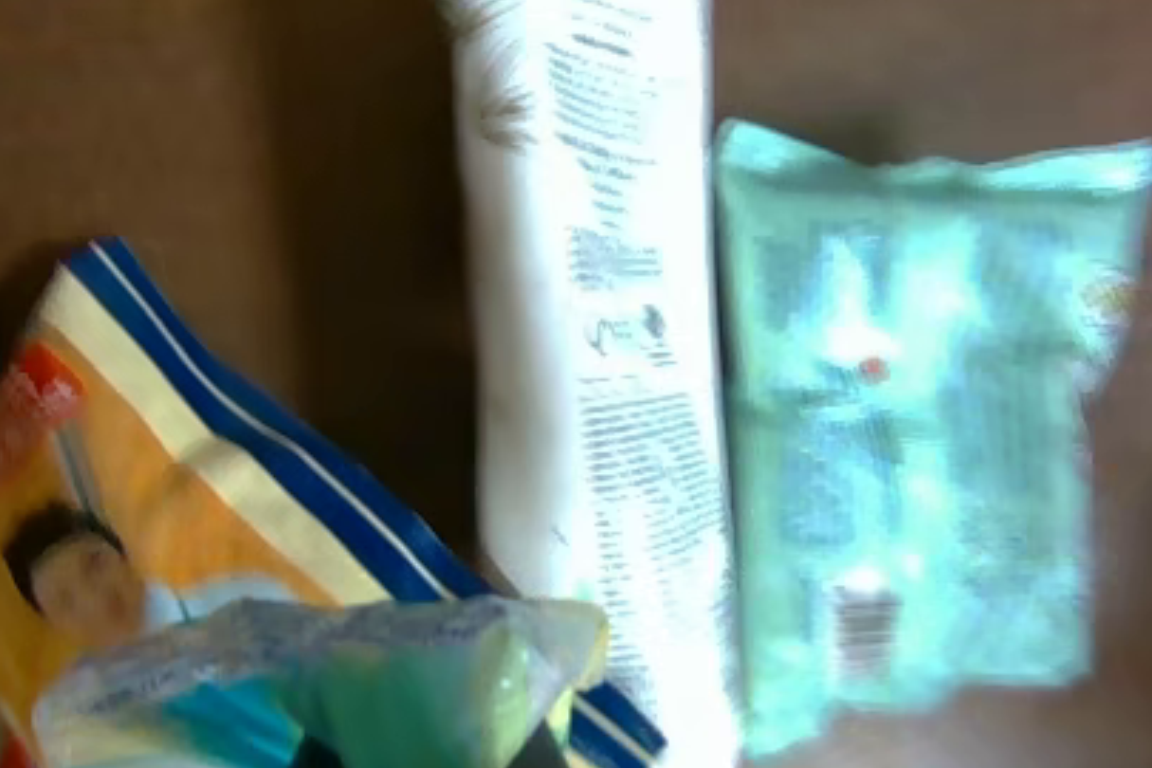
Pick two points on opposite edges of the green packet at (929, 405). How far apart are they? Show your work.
Actual size ≈ 11.5 cm
Endpoints: (915, 706), (942, 160)
Size in the image = sqrt((942 - 915)^2 + (706 - 160)^2) = 547 px
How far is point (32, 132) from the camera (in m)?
0.173
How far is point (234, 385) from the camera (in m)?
0.173
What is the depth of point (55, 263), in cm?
17.7
